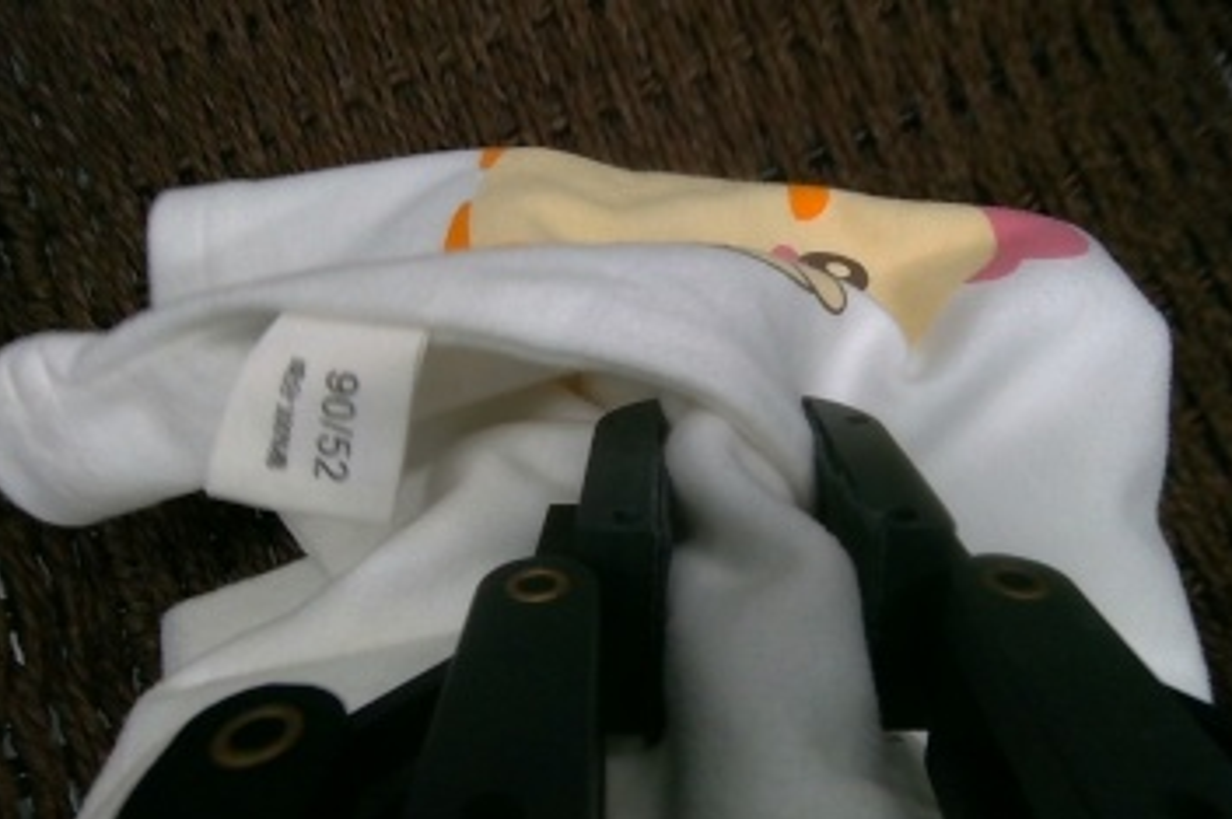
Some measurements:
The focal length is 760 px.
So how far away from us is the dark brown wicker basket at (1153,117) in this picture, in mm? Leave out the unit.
159
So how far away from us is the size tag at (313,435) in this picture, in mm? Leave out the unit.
112
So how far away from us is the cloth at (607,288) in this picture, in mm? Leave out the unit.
113
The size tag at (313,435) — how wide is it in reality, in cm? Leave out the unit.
2.5
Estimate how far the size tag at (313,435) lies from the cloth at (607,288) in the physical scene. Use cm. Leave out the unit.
4.9
